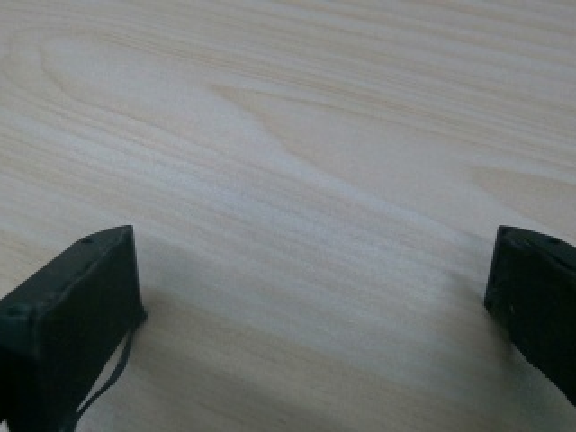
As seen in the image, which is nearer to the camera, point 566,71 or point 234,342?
point 234,342

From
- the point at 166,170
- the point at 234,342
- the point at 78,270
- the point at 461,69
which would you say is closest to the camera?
the point at 78,270

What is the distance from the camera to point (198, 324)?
0.322 ft

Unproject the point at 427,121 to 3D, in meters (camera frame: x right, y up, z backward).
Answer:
(0.046, 0.031, -0.131)

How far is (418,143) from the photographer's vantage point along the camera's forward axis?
0.415 feet

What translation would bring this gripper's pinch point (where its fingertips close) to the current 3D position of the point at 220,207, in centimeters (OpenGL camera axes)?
(-2.6, 1.1, -0.1)

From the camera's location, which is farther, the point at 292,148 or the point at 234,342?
the point at 292,148

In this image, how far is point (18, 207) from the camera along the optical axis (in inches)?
4.40

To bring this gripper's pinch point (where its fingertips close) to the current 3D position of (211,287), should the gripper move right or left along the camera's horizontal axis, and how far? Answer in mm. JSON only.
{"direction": "left", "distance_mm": 26}

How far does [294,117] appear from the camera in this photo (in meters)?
0.13

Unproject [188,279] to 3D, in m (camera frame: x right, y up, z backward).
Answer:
(-0.027, -0.017, -0.104)

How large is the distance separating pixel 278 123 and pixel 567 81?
104mm

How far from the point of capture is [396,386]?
0.305ft

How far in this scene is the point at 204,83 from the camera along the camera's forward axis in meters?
0.14

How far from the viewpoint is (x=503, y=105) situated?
135 millimetres

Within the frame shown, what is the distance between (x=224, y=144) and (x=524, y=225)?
3.65 inches

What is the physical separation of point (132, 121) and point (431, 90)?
10.2cm

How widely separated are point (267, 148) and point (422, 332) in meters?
0.07

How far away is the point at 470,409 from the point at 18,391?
91mm

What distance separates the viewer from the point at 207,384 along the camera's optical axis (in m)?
0.09

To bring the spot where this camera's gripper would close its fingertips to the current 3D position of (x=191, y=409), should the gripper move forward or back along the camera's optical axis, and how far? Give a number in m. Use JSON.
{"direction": "back", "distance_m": 0.023}

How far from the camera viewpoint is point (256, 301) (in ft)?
0.33

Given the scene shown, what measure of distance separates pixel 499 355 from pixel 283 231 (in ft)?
0.21

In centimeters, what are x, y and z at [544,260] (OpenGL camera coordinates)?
(4.8, -0.8, -7.4)

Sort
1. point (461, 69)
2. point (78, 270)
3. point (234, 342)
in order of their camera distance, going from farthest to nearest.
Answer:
point (461, 69), point (234, 342), point (78, 270)

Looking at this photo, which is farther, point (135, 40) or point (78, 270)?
point (135, 40)

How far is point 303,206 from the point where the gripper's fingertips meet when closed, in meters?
0.01
